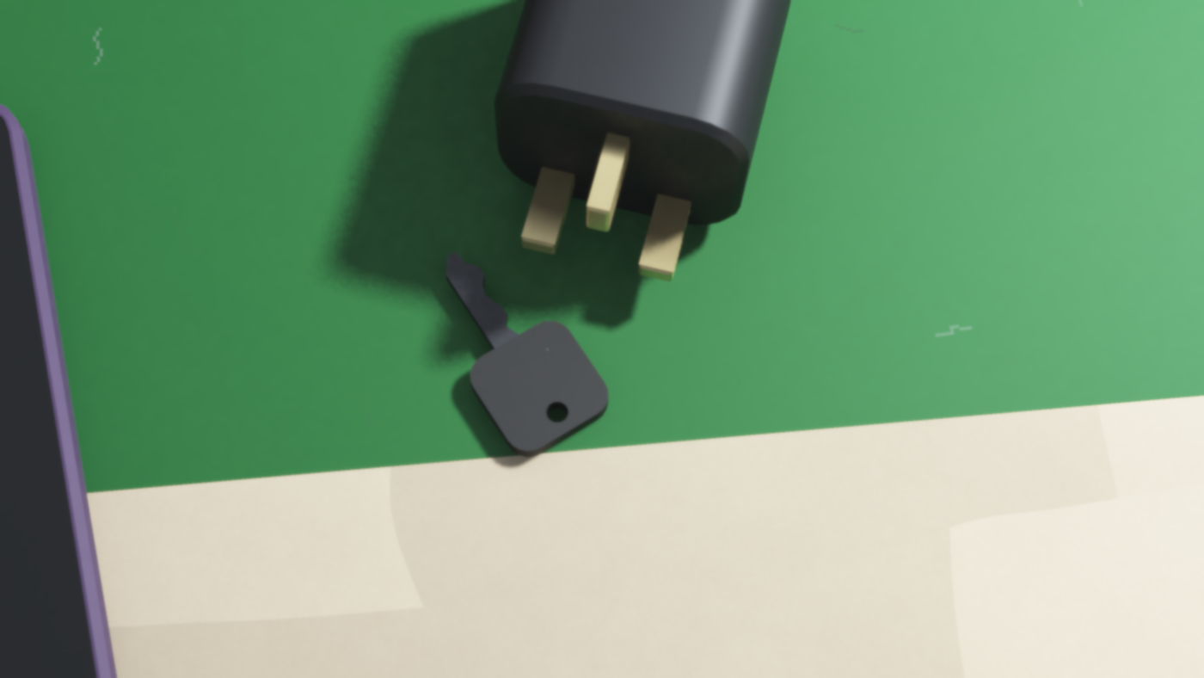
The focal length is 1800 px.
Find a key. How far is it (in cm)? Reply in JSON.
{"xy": [527, 372], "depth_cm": 32.6}
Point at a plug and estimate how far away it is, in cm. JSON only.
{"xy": [636, 112], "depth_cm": 30.6}
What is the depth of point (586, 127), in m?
0.32
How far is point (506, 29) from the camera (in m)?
0.36
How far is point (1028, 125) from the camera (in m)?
0.35
